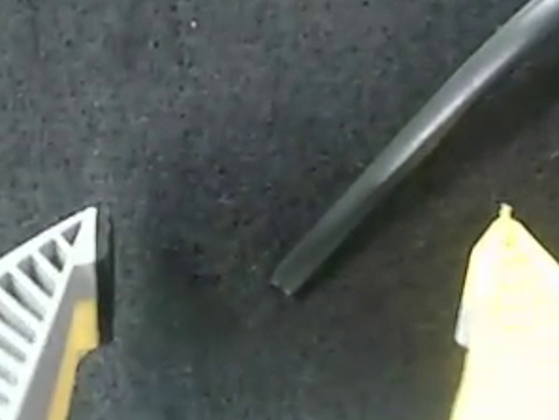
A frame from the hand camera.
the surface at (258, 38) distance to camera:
13 centimetres
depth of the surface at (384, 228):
13 centimetres
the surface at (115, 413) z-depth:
14 centimetres
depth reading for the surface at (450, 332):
13 centimetres
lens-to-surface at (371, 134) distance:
13 centimetres
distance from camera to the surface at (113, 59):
13 centimetres
